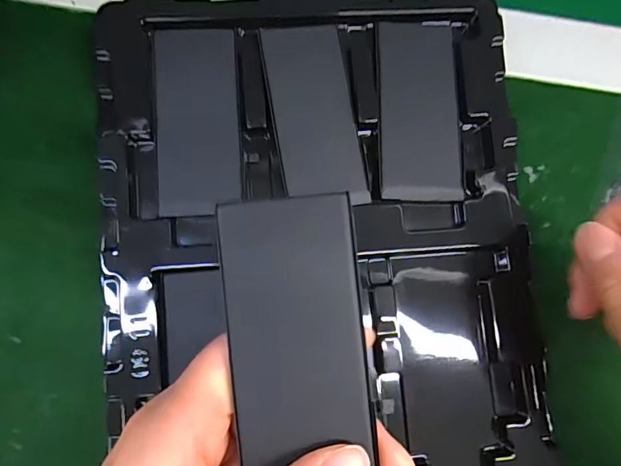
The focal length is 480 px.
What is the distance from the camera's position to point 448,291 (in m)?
0.251

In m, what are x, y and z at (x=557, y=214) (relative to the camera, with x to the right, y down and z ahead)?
(0.136, -0.010, 0.264)

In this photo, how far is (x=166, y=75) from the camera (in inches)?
9.89

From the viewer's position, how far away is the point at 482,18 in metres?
0.262

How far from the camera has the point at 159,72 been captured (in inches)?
9.84

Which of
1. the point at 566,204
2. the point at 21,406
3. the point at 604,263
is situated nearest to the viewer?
the point at 604,263

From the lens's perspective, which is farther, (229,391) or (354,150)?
(354,150)

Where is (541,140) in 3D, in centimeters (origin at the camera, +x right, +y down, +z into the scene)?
(13.1, -5.3, 27.1)

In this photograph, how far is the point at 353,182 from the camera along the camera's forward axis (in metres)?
0.252

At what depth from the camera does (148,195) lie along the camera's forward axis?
0.243m

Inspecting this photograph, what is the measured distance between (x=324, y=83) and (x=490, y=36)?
0.095 m

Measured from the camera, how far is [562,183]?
26.6cm

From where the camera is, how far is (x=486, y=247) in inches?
9.88

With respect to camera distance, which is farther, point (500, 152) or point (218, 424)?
point (500, 152)

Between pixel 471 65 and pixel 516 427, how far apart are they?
0.190m

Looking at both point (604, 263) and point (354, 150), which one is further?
point (354, 150)

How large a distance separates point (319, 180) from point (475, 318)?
10.9 cm

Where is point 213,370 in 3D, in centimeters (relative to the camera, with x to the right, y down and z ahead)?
(-3.1, 4.4, 15.3)

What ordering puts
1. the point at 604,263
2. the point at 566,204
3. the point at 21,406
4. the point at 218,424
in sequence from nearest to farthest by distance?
1. the point at 218,424
2. the point at 604,263
3. the point at 21,406
4. the point at 566,204

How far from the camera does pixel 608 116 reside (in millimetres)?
273

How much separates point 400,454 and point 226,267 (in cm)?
8.3

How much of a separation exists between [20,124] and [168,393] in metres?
0.178
